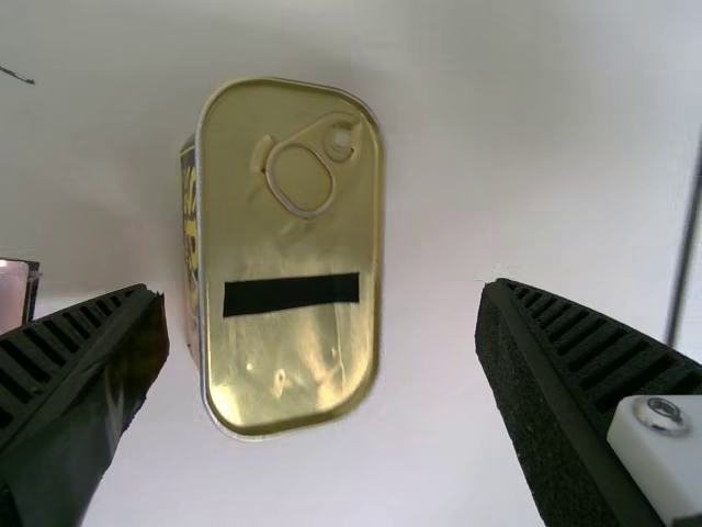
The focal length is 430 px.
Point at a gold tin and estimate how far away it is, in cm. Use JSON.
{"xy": [290, 248], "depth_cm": 11.2}
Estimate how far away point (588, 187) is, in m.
0.250
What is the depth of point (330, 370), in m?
0.123
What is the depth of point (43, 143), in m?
0.128
